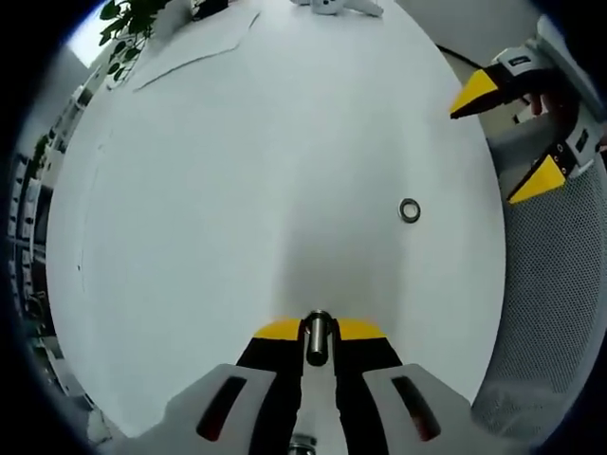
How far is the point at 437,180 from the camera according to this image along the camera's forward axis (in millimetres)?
149

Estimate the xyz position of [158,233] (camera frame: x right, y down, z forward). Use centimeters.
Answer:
(-14.9, 0.2, 14.9)

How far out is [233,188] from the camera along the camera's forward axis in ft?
0.50

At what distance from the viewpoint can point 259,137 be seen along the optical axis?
158 mm

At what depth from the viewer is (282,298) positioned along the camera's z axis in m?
0.14

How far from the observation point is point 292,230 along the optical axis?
0.15 m

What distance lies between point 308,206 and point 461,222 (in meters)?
0.14

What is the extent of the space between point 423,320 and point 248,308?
0.457 ft

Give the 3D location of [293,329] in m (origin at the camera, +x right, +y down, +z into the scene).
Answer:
(-0.011, 0.049, 0.092)

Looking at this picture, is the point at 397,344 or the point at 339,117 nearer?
the point at 397,344

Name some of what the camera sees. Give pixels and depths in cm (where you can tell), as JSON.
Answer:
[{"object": "stud", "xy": [318, 337]}, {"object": "washer", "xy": [410, 209], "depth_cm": 14.6}]

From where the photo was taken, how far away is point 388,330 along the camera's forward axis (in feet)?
0.44

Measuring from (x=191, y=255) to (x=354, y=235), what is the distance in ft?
0.44

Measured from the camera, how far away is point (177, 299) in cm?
14.1

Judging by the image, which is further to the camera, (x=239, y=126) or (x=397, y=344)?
(x=239, y=126)

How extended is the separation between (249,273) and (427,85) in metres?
0.28

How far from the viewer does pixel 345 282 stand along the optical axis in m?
0.14
